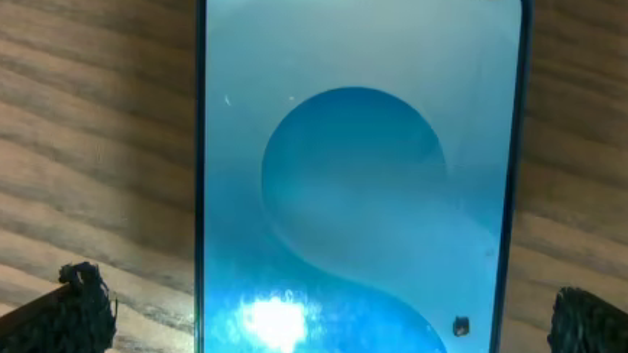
Question: How far forward of the tool tip is the phone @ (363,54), along the tool axis, in millimeters?
Answer: 34 mm

Question: Gripper pointing at the phone with under 20 mm of offset from its axis?
Answer: No

